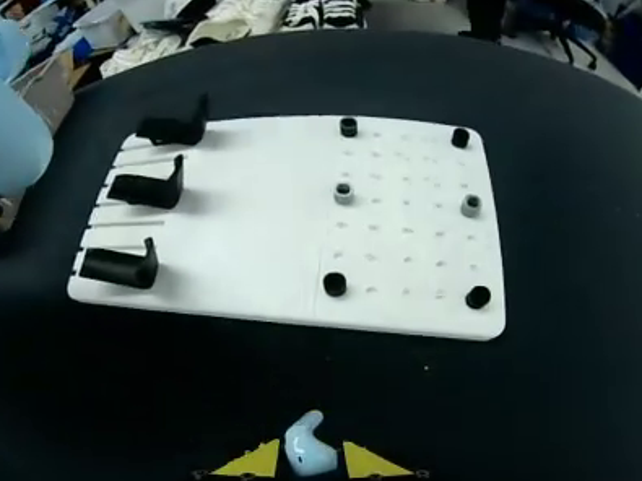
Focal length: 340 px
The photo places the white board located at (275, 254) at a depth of 202 mm.
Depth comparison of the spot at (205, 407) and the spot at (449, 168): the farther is the spot at (449, 168).
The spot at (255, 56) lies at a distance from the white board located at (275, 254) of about 247 mm.
